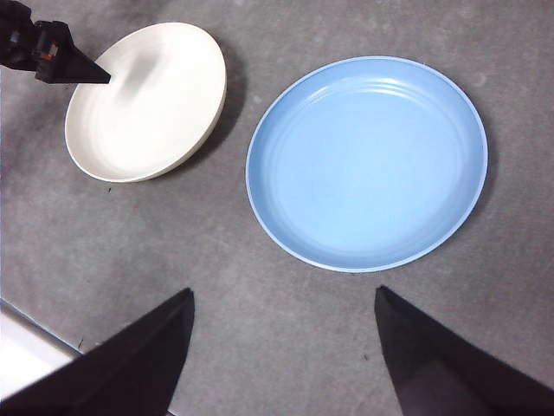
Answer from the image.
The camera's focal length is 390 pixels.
Rotating the image by a full turn, which half holds the white plate at (135, 126), left or right?
[1] right
[2] left

2

Moving the blue plate at (366, 162) away from the photo's centre by pulling: which side is the puller on, right or left?
[1] left
[2] right

2

